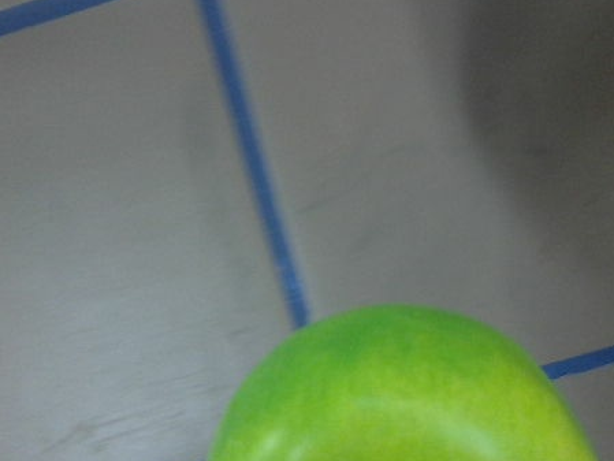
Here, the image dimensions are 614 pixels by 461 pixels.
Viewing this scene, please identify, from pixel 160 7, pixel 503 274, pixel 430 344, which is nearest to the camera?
pixel 430 344

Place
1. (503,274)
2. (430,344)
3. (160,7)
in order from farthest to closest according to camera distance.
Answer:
(503,274) > (160,7) > (430,344)

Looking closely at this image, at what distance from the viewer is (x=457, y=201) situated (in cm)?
30.2

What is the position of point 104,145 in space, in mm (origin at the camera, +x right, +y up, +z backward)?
(-93, 39, -300)

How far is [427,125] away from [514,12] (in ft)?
0.202

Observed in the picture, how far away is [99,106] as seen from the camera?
296mm

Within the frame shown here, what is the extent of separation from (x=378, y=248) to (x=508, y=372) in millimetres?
188

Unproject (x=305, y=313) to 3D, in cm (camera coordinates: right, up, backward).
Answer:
(-0.1, -4.2, -31.6)

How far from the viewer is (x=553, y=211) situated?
30.2cm

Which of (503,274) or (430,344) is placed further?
(503,274)

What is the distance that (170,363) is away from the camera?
32.3cm

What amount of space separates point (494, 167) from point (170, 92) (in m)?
0.154

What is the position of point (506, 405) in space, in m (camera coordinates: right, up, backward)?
(0.036, -0.032, -0.113)

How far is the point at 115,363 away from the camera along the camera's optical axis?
0.324 metres

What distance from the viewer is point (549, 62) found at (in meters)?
0.287

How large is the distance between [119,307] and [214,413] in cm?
7.3

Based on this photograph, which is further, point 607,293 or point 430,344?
point 607,293

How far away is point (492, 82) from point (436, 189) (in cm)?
5.4

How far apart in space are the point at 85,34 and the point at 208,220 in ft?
0.319

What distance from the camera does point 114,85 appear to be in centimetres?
29.3

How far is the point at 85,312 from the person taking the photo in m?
0.318

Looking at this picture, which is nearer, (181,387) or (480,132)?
(480,132)

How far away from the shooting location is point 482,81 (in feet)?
0.949
